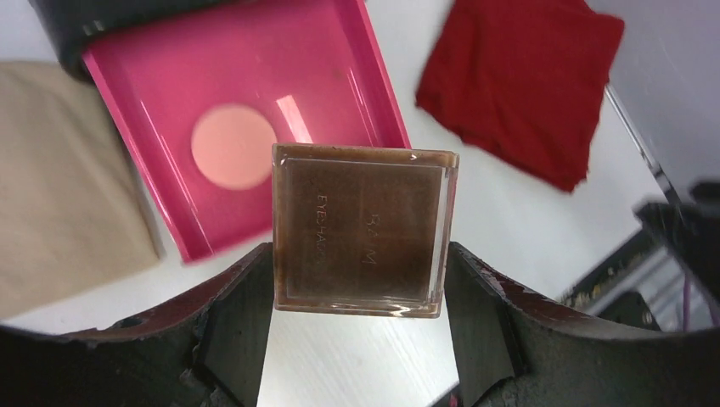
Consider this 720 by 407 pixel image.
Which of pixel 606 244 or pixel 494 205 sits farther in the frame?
pixel 606 244

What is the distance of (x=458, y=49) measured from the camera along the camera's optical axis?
0.426m

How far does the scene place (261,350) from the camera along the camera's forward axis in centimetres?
11.5

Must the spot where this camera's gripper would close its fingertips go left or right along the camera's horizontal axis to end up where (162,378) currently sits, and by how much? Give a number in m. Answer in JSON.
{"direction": "left", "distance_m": 0.031}

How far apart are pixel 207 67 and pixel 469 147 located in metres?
0.298

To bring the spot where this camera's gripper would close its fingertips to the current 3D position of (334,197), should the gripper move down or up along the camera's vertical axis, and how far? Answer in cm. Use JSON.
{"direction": "up", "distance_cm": 2.1}

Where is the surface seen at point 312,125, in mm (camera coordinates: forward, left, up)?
(272, 39, 58)

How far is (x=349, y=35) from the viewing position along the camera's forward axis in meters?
0.270

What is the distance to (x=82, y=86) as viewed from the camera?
32.0 cm

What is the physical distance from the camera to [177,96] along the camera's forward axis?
0.242 m

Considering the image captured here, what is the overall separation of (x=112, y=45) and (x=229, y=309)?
20.4cm

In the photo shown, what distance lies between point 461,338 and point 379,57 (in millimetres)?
205

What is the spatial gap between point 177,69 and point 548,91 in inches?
15.90

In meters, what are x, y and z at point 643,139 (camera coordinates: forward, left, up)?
(0.508, -0.388, 0.091)

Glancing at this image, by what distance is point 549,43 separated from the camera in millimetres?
451

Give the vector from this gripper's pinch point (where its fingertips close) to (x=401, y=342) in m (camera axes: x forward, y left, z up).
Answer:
(0.236, -0.039, -0.126)

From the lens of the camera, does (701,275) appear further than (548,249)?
No

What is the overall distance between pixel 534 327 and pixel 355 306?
0.270 ft

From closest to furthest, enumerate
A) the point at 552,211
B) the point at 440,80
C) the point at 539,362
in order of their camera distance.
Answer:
the point at 539,362 → the point at 440,80 → the point at 552,211

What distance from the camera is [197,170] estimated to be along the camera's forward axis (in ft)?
0.816

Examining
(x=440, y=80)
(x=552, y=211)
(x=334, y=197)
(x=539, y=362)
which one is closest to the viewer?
(x=539, y=362)

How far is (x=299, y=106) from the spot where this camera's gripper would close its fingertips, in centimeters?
15.6

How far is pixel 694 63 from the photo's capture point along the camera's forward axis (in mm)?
467

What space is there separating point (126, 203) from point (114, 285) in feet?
0.248

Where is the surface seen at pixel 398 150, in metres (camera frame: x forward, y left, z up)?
(0.130, -0.012, 0.019)

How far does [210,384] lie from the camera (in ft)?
0.249

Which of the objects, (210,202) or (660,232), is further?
(210,202)
